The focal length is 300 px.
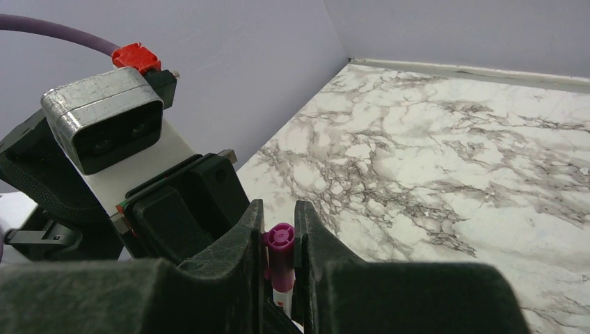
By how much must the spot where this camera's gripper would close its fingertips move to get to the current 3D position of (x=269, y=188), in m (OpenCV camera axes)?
(-0.054, 0.026, 0.522)

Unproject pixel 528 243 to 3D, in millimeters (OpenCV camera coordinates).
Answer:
(289, 94, 373)

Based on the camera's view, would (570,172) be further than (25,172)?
Yes

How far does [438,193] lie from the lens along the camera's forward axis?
473 mm

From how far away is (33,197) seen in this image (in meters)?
0.20

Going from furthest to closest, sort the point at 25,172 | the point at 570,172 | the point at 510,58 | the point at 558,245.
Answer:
the point at 510,58 → the point at 570,172 → the point at 558,245 → the point at 25,172

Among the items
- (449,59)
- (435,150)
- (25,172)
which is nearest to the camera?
(25,172)

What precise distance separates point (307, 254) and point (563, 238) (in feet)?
1.40

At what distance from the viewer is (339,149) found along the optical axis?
2.122 feet

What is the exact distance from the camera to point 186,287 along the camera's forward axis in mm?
40

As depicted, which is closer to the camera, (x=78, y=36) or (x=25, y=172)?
(x=78, y=36)

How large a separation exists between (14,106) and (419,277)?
711mm

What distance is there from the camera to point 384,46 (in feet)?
2.54

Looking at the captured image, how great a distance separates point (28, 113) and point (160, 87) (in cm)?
56.3

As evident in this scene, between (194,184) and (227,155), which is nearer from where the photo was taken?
(194,184)

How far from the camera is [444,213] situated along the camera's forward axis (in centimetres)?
44.9

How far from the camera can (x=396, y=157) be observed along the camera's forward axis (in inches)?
22.04

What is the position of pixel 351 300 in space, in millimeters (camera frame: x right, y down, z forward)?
(6, 14, 32)

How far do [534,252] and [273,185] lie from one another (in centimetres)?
46.4

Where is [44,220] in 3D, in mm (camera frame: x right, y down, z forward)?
(-214, 43, 252)

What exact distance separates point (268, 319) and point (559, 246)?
387mm

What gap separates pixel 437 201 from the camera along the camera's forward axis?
466 millimetres

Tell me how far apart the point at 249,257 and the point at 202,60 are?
68.1 centimetres

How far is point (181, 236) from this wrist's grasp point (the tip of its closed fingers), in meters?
0.05

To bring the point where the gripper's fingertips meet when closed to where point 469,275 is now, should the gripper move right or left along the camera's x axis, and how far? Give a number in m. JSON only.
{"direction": "right", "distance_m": 0.026}

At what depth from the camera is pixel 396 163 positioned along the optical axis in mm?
552

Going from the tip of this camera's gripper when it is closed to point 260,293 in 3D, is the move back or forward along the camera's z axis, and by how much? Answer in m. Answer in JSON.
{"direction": "back", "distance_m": 0.057}
